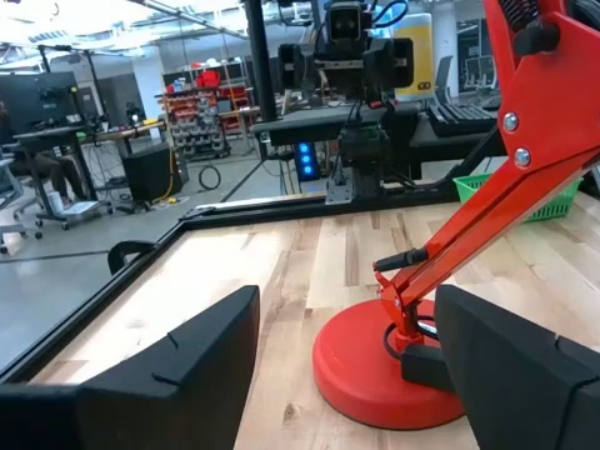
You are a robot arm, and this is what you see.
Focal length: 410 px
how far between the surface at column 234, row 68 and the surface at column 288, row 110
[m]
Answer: 3.94m
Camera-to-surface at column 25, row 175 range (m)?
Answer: 3.80m
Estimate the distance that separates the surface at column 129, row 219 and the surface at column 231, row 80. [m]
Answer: 2.06m
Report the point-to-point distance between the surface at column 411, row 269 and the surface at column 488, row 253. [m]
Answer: 0.30m
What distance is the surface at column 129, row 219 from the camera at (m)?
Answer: 3.92m
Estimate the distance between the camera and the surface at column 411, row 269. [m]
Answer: 0.26m
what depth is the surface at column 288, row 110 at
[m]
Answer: 1.23m
